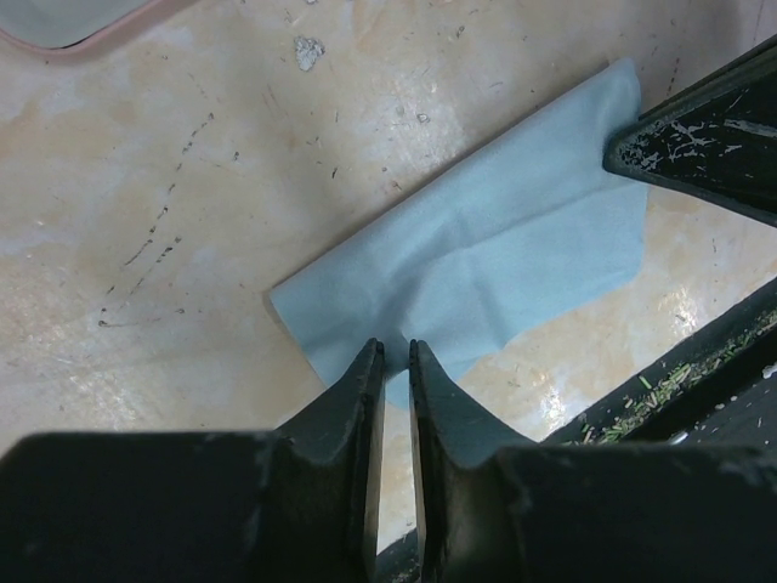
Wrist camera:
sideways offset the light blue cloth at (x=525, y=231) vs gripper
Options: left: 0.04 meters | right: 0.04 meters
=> right: 0.04 meters
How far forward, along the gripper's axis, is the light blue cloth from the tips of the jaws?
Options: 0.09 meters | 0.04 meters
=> 0.04 meters
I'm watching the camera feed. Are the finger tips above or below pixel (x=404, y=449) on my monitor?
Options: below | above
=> above
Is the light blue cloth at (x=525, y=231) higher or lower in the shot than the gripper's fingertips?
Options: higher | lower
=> higher
